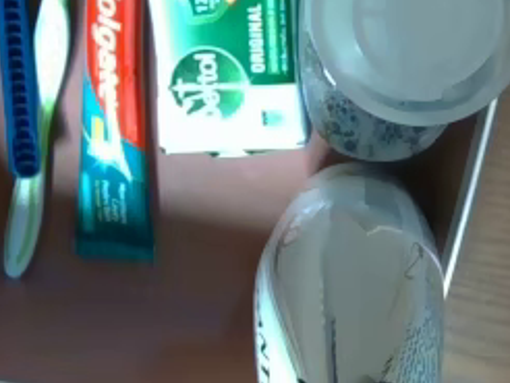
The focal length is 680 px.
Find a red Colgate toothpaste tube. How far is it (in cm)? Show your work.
Pixel: (115, 224)
Edge pixels: (81, 72), (144, 72)
Size in pixels = 144 - 81 = 63 px
True size ≈ 2.4 cm
Distance from the camera = focal length × true size / size in pixels = 680 × 2.4 / 63 = 25.9 cm
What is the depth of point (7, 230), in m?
0.278
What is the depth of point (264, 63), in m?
0.237
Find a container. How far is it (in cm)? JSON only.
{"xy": [100, 344], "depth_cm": 25.4}
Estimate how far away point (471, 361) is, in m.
0.307
